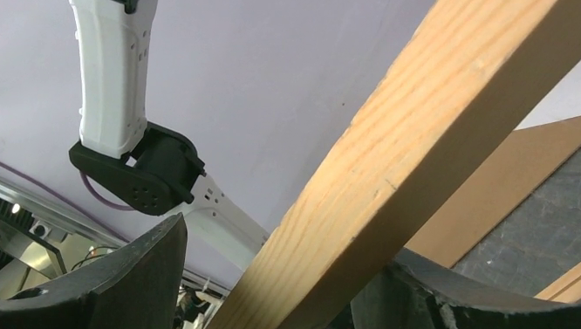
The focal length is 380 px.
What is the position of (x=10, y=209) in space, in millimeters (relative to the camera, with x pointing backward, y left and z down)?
(-800, 632, 102)

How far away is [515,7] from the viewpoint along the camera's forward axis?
0.072 meters

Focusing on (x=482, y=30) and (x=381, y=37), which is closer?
(x=482, y=30)

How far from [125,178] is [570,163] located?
0.467m

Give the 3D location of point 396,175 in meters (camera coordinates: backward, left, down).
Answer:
(-0.082, -0.022, 0.002)

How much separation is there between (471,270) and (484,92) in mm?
422

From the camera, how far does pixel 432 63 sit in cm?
8.3

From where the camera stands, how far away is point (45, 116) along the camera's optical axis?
0.781 metres

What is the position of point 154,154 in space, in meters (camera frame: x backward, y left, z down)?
(-0.432, 0.159, -0.011)

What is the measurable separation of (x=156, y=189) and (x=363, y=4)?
1.883 feet

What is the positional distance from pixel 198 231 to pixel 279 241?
0.396 meters

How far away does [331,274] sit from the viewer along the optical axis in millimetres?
90

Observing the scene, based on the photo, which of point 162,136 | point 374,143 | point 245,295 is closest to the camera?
point 374,143

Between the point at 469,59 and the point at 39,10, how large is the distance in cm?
88.3

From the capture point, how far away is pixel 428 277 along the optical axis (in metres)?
0.085

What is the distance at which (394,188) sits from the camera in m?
0.081

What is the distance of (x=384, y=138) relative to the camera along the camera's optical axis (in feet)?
0.285

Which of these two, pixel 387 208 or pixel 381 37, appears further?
pixel 381 37

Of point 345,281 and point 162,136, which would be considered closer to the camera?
point 345,281

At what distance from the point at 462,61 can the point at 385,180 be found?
0.028m

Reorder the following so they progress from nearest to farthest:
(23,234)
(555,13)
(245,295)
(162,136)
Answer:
1. (555,13)
2. (245,295)
3. (162,136)
4. (23,234)

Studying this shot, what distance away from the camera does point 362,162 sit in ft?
0.293

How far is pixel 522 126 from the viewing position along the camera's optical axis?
1.567 ft
